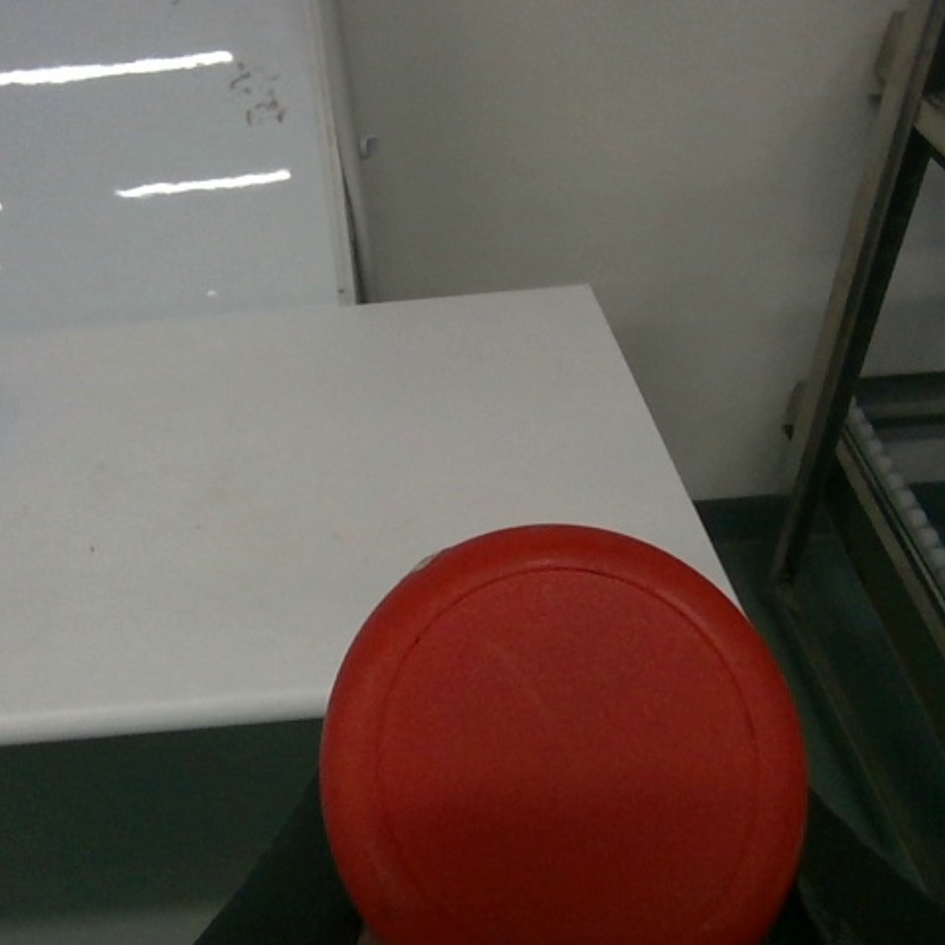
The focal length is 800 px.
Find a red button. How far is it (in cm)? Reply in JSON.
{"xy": [562, 739], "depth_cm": 6.6}
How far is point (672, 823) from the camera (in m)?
0.062
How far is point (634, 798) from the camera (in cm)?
6.4
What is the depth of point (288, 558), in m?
0.547
